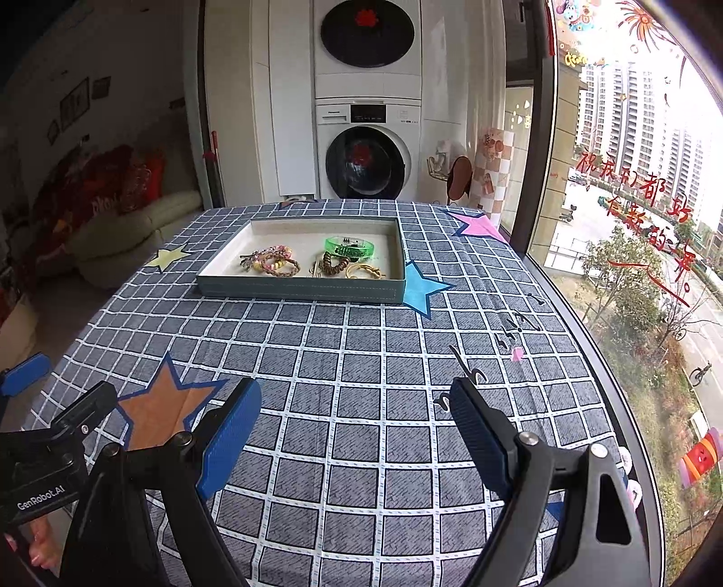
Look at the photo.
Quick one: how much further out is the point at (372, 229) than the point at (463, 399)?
The point at (372, 229) is 40.1 centimeters farther back.

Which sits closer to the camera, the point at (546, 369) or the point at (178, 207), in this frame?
It looks like the point at (546, 369) is nearer.

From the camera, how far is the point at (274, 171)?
Looks like 148.7 centimeters.

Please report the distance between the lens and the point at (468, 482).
Roughly 17.5 centimeters.

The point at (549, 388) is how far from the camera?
I'd say 23.3 centimeters.

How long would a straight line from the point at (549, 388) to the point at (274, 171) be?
It's about 169.4 centimeters.

